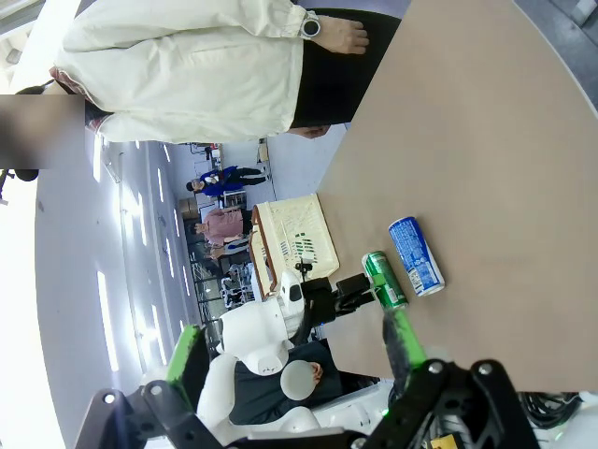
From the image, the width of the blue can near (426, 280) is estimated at 5.0cm.
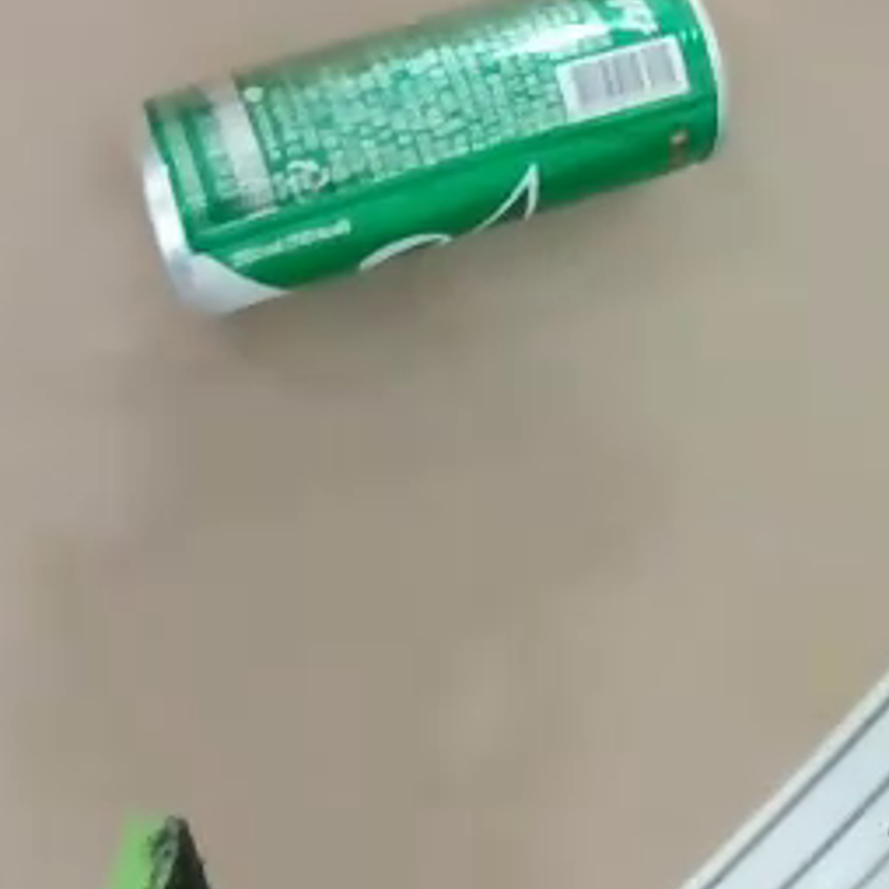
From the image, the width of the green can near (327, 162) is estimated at 4.9cm.
